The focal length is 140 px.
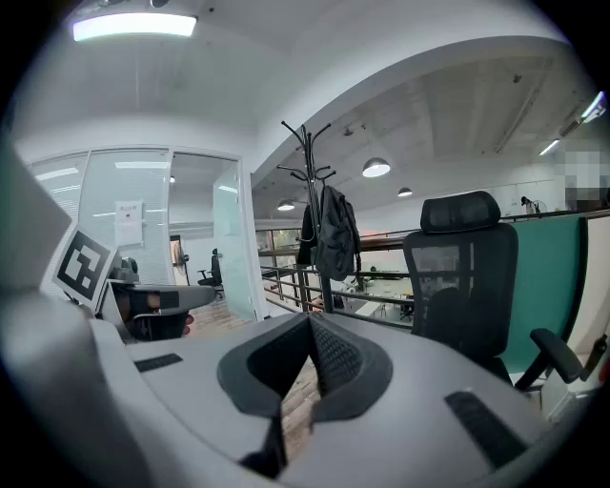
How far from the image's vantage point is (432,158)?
3.281m

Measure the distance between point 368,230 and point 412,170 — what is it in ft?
9.669

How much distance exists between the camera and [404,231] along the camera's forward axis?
495.4cm

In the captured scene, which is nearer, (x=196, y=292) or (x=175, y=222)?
(x=196, y=292)

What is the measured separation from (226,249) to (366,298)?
2.130m

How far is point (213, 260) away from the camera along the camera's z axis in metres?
3.228

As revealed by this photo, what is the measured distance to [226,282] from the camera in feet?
7.515

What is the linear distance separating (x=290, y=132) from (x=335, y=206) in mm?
1209

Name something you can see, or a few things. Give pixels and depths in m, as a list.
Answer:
- bag (336,234): 0.551 m

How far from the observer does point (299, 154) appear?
3335 millimetres

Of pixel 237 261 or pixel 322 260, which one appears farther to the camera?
pixel 237 261

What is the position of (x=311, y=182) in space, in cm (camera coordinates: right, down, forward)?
(0.7, -32.4, 73.3)

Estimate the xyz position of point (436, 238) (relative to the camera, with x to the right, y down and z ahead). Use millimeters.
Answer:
(533, -19, 495)

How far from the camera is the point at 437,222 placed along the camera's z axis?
48.4cm

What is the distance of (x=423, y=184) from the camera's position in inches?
156.54

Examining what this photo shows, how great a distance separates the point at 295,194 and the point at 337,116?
4.236 m

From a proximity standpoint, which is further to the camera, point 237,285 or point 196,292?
point 237,285

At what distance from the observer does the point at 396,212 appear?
5138 mm
